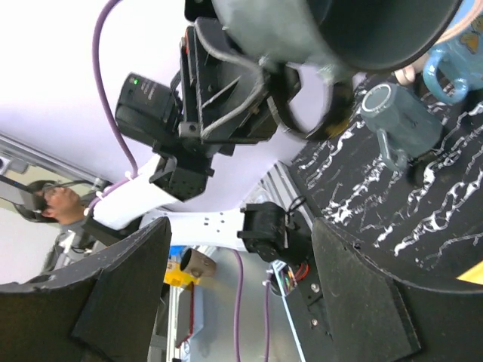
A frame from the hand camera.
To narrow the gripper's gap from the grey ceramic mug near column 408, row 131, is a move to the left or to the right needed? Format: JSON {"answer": "right"}
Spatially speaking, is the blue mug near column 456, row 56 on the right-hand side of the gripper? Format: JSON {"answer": true}
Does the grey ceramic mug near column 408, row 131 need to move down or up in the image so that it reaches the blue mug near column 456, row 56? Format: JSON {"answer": "up"}
